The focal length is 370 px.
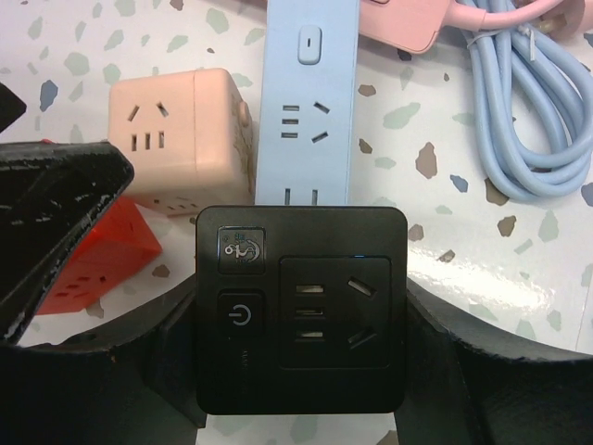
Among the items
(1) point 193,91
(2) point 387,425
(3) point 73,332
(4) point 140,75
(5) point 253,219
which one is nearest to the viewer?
(5) point 253,219

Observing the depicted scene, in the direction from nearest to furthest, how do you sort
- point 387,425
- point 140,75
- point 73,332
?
point 387,425 → point 73,332 → point 140,75

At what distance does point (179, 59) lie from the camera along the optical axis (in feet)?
0.755

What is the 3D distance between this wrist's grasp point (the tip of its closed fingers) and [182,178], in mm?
64

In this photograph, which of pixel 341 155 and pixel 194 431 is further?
pixel 341 155

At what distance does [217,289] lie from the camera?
3.97 inches

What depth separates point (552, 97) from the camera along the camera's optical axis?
0.623ft

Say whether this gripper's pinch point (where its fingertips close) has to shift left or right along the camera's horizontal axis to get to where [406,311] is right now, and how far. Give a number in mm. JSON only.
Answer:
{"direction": "right", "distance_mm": 31}

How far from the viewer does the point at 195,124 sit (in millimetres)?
158

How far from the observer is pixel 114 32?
0.782 feet

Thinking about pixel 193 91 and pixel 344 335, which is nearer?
pixel 344 335

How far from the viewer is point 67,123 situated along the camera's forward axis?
0.230 metres

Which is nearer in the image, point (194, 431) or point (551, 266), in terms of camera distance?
point (194, 431)

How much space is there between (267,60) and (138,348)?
5.60 inches

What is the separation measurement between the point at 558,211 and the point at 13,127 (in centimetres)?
33.2

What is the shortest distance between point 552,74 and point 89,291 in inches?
10.40

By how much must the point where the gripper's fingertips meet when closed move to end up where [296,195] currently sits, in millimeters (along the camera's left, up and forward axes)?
(2, 33, 18)

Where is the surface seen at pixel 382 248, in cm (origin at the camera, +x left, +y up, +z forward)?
(-2.1, -0.6, 10.0)

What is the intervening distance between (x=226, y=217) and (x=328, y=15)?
0.122 m

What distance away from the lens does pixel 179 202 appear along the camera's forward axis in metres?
0.179

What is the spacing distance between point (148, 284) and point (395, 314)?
15.5cm

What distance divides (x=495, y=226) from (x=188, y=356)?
0.552ft

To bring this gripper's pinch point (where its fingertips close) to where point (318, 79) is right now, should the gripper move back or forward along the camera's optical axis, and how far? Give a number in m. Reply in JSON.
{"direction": "forward", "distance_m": 0.019}

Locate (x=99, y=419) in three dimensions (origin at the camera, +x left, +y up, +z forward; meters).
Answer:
(0.035, -0.033, 0.062)

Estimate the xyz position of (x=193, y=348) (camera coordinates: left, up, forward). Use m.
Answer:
(0.032, -0.034, 0.104)

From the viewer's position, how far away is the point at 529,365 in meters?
0.048

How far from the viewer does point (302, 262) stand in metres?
0.100
